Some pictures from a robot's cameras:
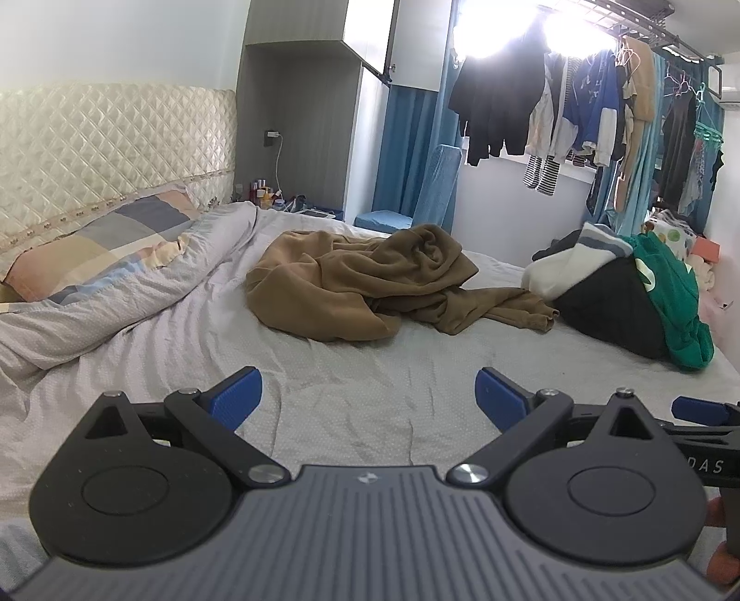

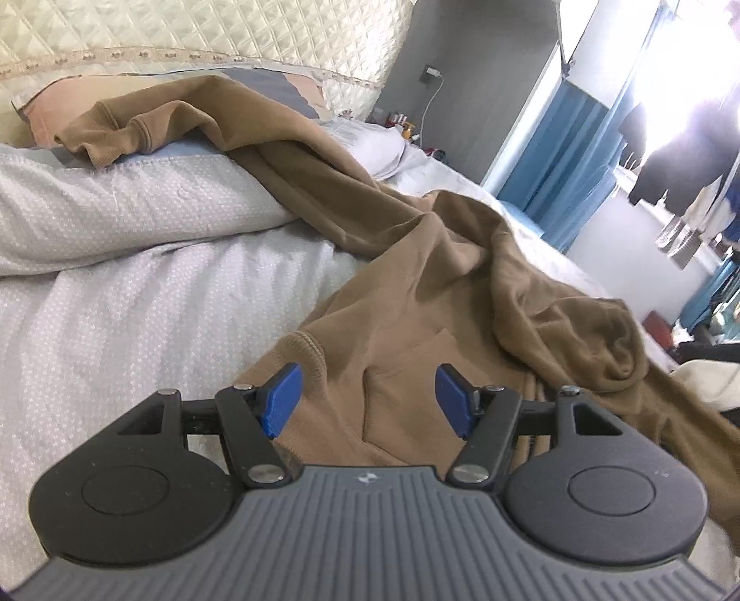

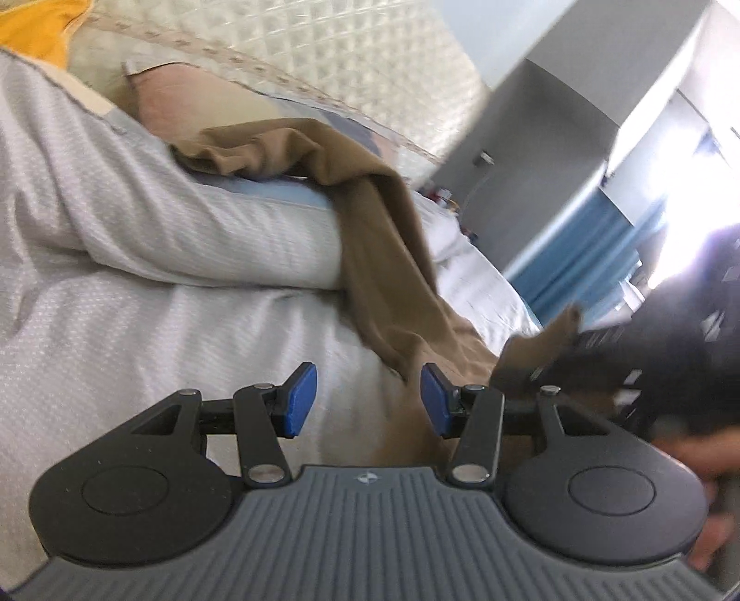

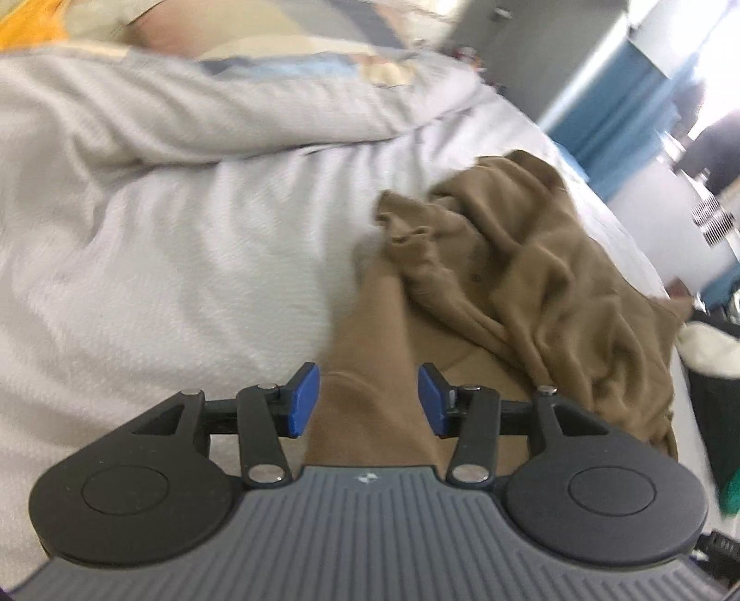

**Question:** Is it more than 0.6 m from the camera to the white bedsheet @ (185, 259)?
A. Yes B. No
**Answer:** B. No

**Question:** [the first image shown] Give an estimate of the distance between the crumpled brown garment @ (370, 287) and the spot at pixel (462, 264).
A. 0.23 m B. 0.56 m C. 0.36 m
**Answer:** A. 0.23 m

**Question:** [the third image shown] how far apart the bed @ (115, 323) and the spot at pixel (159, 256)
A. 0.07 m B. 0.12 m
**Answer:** A. 0.07 m

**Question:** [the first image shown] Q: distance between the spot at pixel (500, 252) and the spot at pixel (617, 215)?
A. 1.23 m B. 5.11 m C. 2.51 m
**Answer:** A. 1.23 m

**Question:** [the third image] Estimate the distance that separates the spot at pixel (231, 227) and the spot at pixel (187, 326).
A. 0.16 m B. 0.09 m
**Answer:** B. 0.09 m

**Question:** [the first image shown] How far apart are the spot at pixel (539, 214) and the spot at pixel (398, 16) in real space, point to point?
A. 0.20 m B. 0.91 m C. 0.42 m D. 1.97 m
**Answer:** D. 1.97 m

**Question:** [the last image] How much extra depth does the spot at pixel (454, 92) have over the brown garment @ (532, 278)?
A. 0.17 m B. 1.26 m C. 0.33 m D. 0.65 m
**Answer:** C. 0.33 m

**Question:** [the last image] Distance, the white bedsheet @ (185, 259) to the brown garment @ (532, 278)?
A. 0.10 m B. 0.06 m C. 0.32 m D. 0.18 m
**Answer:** C. 0.32 m

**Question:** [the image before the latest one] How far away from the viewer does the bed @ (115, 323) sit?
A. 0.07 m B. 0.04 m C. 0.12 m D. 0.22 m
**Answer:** D. 0.22 m

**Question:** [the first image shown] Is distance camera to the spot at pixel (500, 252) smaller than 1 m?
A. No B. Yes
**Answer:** A. No

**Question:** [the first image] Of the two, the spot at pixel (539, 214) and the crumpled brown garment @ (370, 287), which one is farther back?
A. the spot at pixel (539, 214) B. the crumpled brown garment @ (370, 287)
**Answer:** A. the spot at pixel (539, 214)

